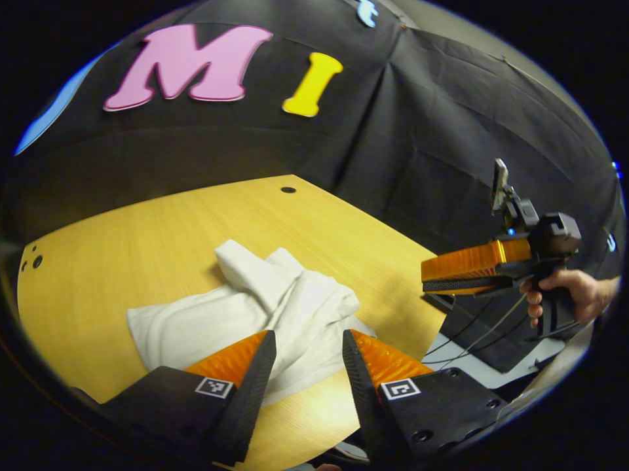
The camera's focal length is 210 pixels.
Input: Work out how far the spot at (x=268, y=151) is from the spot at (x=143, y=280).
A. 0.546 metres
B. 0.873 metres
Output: A
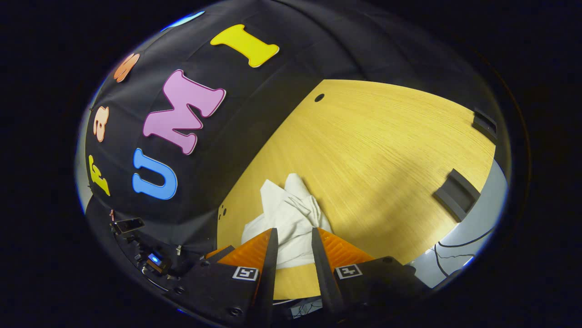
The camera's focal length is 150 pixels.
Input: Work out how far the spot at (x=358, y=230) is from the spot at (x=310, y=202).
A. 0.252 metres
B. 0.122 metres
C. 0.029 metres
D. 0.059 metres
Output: B
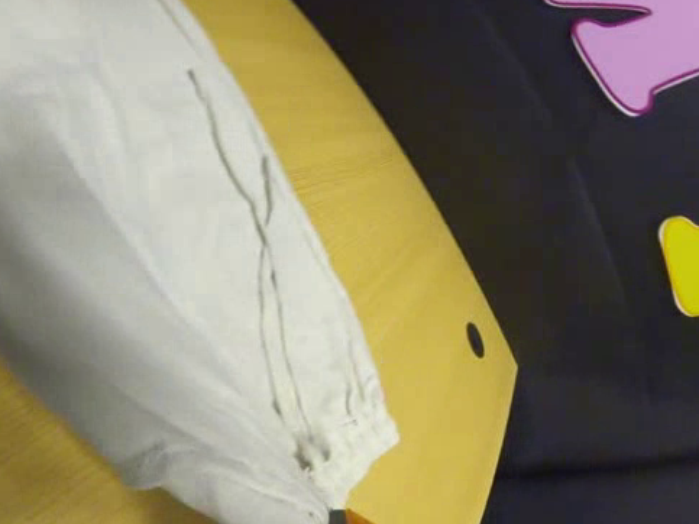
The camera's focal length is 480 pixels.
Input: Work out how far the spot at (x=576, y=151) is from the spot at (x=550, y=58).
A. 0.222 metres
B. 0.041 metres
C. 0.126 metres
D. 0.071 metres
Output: C
